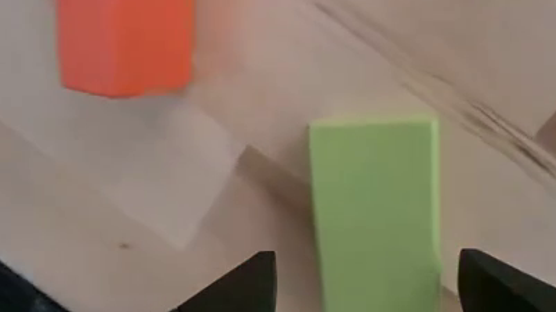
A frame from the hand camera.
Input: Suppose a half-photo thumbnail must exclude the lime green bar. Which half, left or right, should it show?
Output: left
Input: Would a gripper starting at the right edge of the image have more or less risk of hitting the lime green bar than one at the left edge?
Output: more
